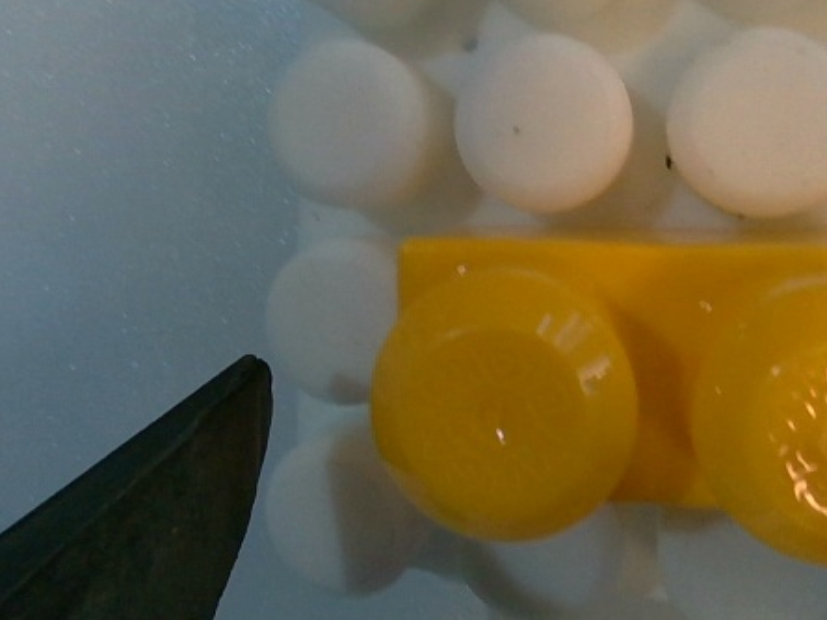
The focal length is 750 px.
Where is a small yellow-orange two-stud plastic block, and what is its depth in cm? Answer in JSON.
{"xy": [788, 387], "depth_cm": 6.5}
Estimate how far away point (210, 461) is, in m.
0.08
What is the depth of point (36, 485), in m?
0.16
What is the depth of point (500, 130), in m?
0.11
